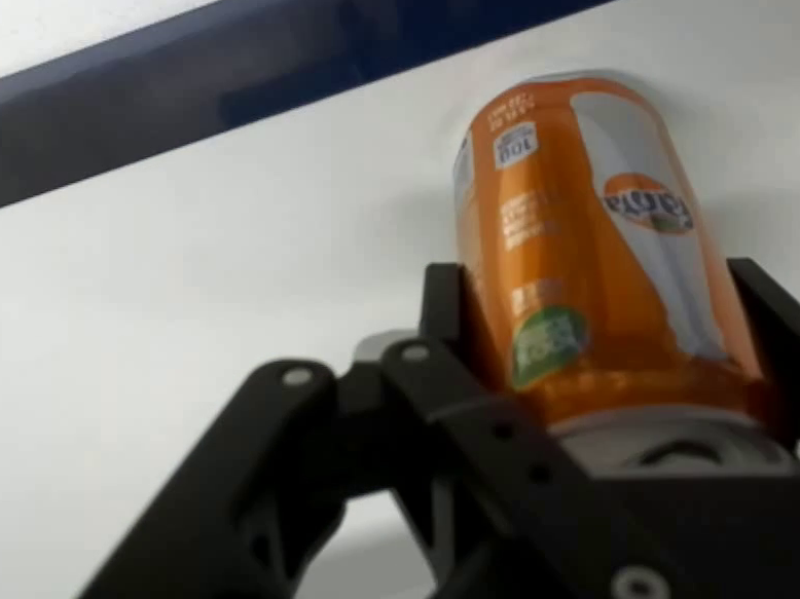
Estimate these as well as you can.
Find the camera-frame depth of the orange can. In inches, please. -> Around 4.9 in.
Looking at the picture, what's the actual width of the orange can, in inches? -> About 1.9 in, judging by the image.
